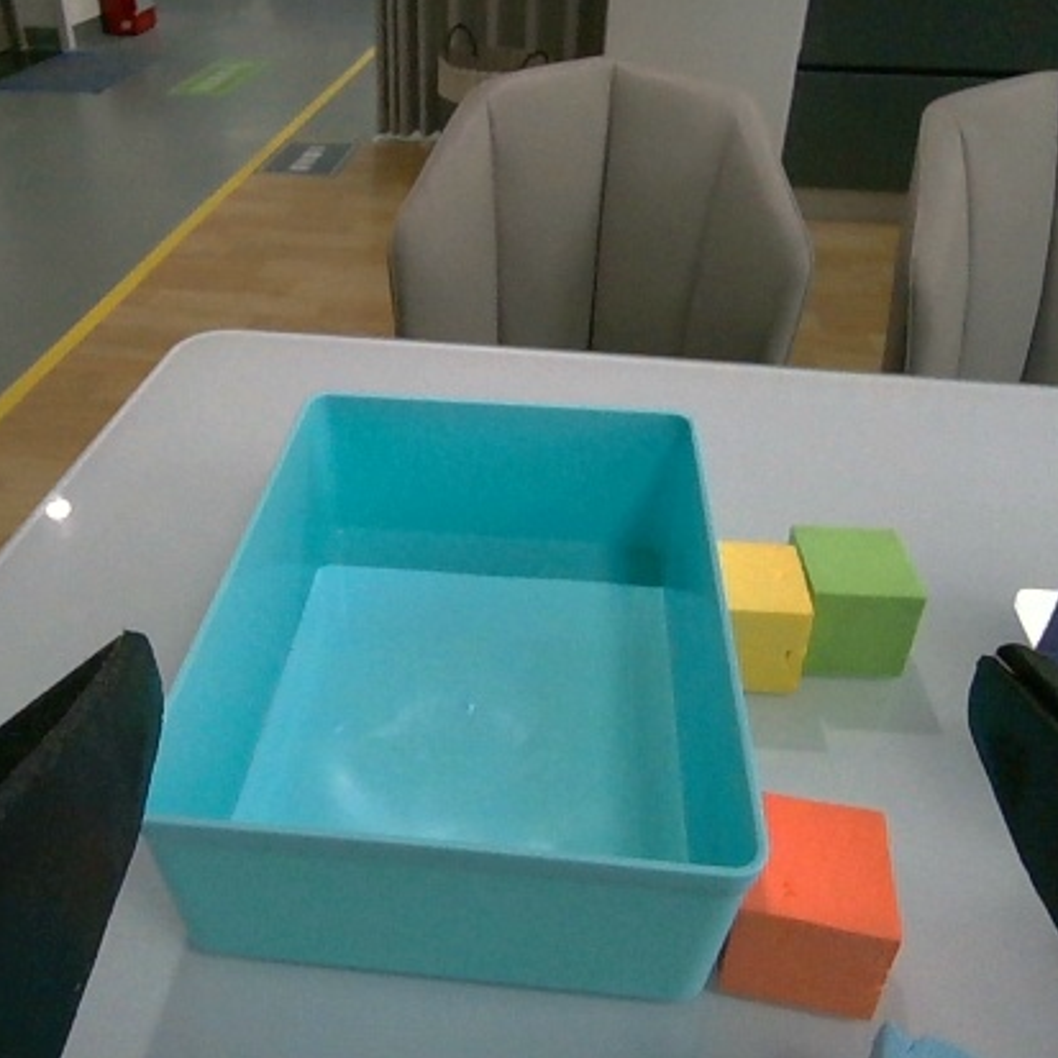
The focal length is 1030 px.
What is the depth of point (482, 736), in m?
0.541
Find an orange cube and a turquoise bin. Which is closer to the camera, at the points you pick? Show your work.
Orange cube: pixel (815, 933), depth ≈ 38.9 cm
Turquoise bin: pixel (457, 741), depth ≈ 53.8 cm
Depths: 38.9 < 53.8
Closer: orange cube
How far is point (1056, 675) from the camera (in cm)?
9.1
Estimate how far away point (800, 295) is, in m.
0.994
